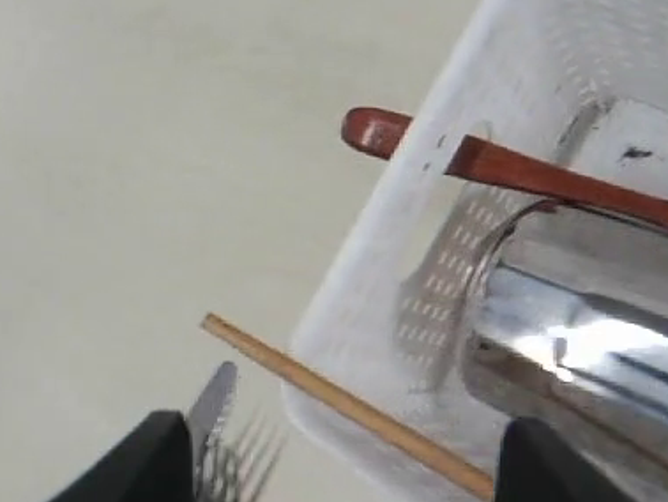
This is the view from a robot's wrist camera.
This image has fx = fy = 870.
<question>Order point x=573, y=338 and point x=610, y=159 by distance to the camera: which is closest?</question>
<answer>point x=573, y=338</answer>
<question>How far from the camera would you say the cup near x=624, y=347 is in mm? No need to be exact.</question>
<answer>226</answer>
<question>Camera distance of the chopstick near x=341, y=400 in mm? No need to be exact.</question>
<answer>234</answer>
<question>Tell me the distance from the viewpoint to point x=73, y=435. [mm] No need to be exact.</question>
<answer>385</answer>
<question>Give me the depth of point x=502, y=0. [mm] No need to be exact.</question>
<answer>244</answer>
<question>Which object has the greater depth, point x=476, y=4 or point x=661, y=428?</question>
<answer>point x=476, y=4</answer>
